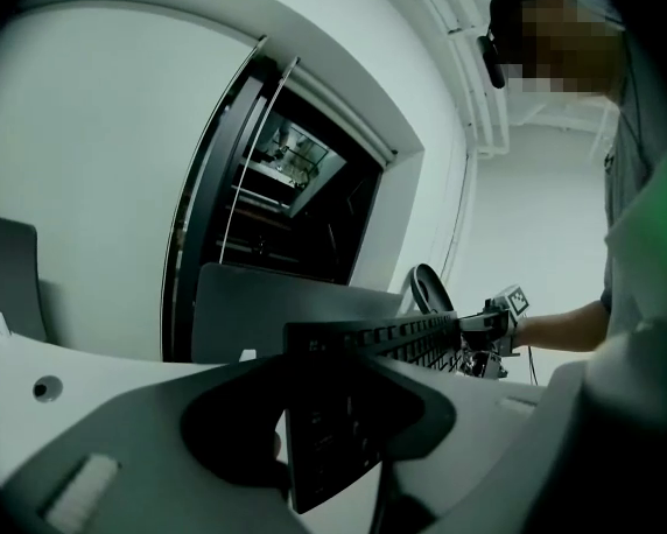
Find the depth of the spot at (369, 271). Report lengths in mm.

933 mm

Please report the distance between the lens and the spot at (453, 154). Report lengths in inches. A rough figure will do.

45 in

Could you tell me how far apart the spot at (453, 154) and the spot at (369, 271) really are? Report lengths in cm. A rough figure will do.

123 cm

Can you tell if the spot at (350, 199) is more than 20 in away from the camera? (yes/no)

yes

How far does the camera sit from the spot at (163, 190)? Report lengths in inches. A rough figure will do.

12 in

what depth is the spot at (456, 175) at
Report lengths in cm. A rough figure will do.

129 cm

